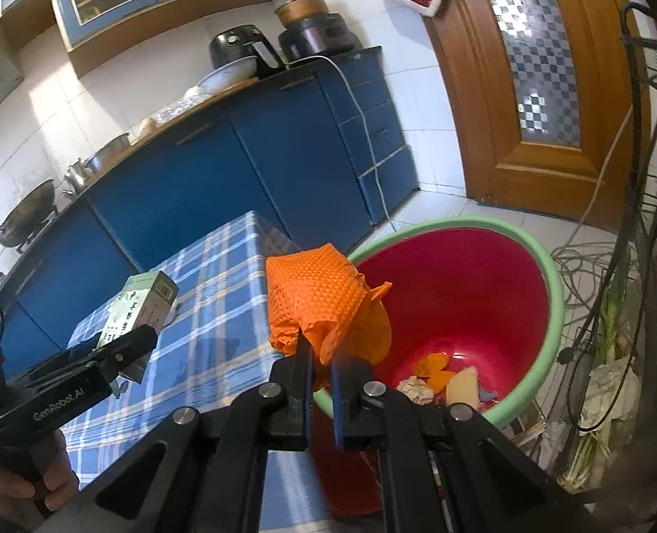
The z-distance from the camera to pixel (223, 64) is 82.4cm.
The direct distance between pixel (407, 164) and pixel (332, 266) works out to 132.3cm.
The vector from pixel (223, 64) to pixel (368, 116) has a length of 64.5cm.
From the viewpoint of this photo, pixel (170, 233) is 69.6cm away.
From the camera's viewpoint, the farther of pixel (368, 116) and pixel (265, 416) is pixel (368, 116).
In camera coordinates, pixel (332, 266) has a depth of 13.3cm.
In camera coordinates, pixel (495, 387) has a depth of 33.8cm.
